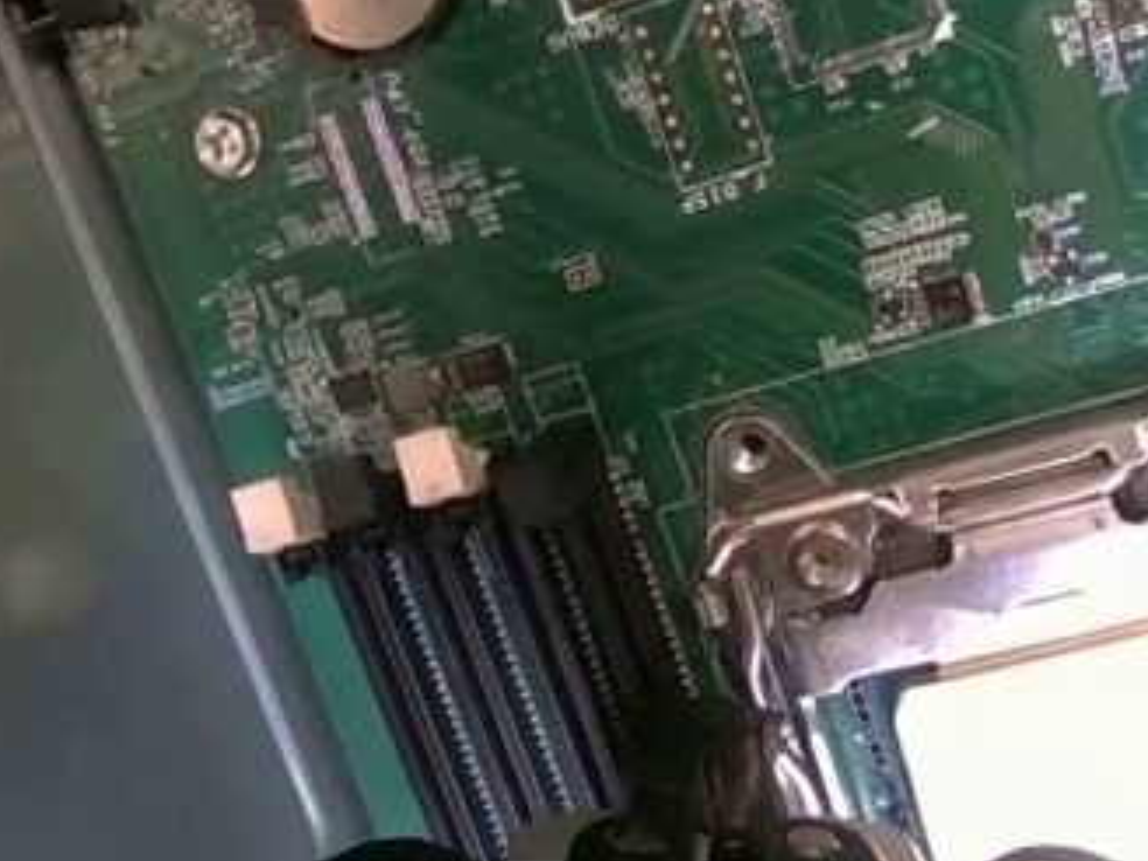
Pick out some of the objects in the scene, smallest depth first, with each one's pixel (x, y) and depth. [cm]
- black RAM slot: [558, 498]; 14.4 cm
- black RAM slot: [554, 635]; 16.5 cm
- black RAM slot: [512, 705]; 16.9 cm
- black RAM slot: [449, 785]; 17.4 cm

